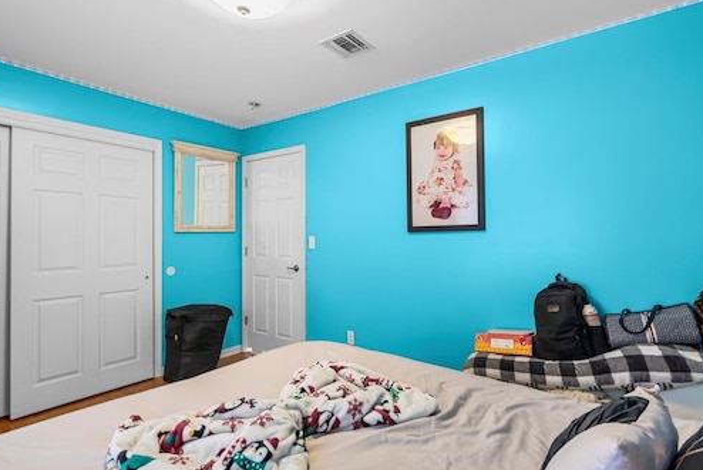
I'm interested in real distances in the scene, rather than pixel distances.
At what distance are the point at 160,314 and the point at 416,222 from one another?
2.46m

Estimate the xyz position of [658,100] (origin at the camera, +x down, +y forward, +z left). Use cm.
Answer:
(-75, 199, -172)

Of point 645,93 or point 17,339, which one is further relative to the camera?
point 17,339

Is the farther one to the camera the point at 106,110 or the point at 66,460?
the point at 106,110

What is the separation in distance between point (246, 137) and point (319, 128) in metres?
1.08

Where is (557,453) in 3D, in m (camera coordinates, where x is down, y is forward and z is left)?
(0.48, 0.81, -0.46)

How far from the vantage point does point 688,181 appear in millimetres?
1917

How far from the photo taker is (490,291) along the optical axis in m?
2.57

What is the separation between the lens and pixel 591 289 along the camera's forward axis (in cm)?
220

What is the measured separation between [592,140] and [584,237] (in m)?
0.59

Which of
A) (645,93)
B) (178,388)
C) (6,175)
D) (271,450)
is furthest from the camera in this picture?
(6,175)

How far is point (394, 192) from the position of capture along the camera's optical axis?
119 inches

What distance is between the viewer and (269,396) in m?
1.49

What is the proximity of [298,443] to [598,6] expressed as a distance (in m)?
2.51

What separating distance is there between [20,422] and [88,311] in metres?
0.80

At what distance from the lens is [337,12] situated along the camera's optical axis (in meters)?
1.99

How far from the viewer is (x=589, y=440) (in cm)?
68

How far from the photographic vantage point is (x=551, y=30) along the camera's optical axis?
2.17 m

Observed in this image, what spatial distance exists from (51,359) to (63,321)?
278mm

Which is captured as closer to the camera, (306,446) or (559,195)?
(306,446)

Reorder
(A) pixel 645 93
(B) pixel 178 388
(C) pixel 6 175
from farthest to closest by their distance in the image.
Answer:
(C) pixel 6 175 > (A) pixel 645 93 > (B) pixel 178 388

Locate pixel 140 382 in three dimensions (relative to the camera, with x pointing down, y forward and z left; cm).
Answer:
(128, 335, 184)

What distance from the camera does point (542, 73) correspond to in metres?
2.34
